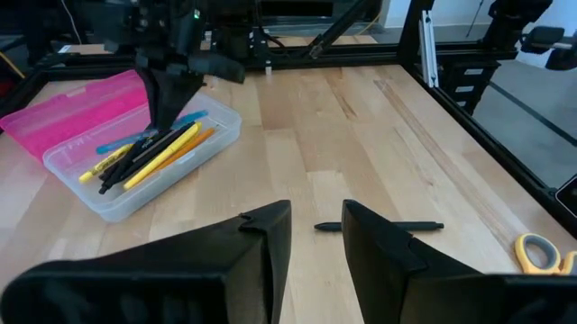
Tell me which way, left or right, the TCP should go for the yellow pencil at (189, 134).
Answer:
Left
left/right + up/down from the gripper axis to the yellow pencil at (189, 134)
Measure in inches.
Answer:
6.1 inches to the left, 1.8 inches down
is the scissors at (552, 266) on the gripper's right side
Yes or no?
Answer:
Yes
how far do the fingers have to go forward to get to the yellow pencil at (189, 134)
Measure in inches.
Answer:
Approximately 12.1 inches
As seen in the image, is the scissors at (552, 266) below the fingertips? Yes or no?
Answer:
Yes
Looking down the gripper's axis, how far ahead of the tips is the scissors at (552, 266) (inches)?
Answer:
Approximately 5.7 inches
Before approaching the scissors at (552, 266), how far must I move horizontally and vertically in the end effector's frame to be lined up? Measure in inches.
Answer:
9.9 inches to the right, 5.6 inches down
